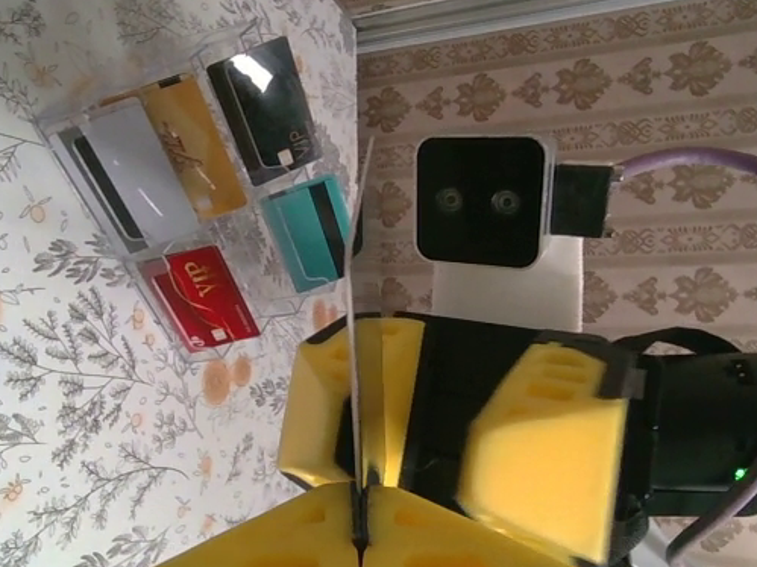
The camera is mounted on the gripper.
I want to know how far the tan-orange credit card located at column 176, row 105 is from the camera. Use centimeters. 33.8 cm or so.
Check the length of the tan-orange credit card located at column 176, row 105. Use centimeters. It measures roughly 8.7 cm.
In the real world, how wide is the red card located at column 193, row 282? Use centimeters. I'd say 5.2 cm.
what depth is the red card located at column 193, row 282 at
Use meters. Somewhere near 0.403 m.
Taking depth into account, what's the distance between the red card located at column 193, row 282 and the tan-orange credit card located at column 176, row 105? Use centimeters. The distance is about 12.0 cm.
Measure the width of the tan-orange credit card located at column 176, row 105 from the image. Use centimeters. Probably around 3.4 cm.
